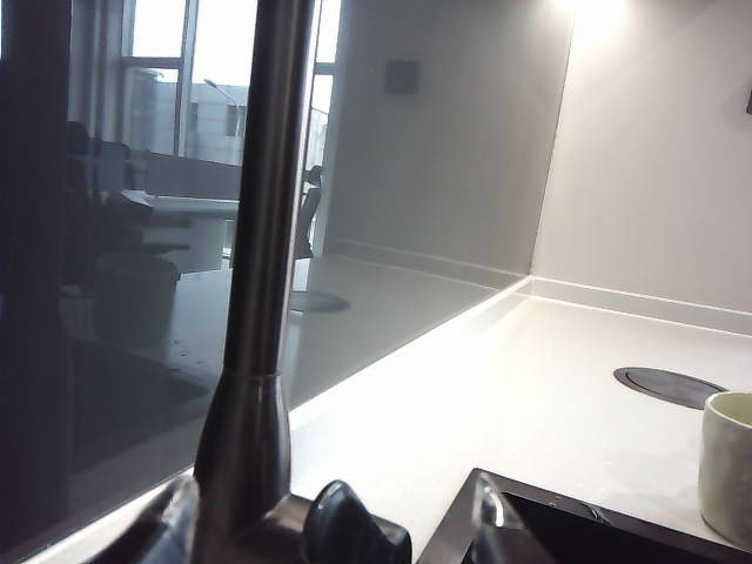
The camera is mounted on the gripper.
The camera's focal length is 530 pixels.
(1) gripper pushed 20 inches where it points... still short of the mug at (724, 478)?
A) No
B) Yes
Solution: A
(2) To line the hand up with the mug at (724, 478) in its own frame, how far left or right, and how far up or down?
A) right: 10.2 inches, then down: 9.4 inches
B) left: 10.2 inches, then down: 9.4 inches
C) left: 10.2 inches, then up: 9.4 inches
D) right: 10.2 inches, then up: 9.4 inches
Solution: A
